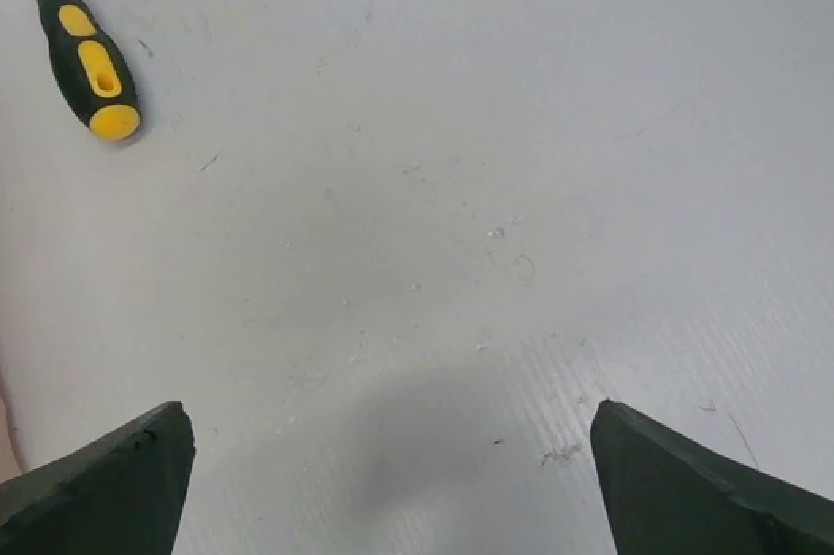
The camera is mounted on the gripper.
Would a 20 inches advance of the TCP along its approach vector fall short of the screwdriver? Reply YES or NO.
NO
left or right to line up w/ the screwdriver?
left
